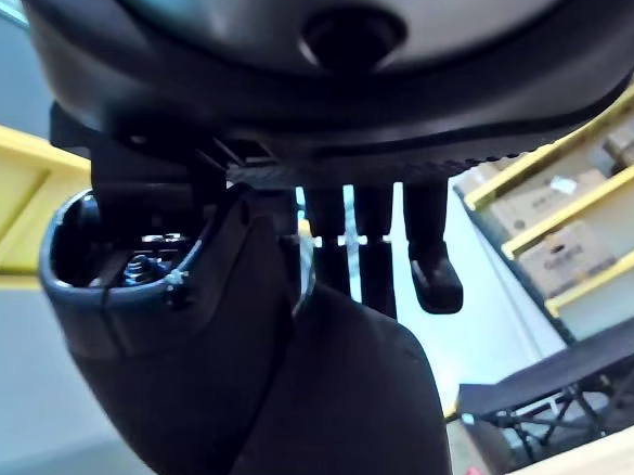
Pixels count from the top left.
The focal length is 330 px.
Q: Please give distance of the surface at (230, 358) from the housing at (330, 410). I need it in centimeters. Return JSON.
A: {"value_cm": 2.6}
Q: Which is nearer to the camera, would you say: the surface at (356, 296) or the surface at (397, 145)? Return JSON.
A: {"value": "surface at (397, 145)"}
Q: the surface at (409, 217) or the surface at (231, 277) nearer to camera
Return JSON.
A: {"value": "surface at (231, 277)"}
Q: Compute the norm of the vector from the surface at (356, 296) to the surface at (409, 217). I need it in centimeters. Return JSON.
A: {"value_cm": 3.9}
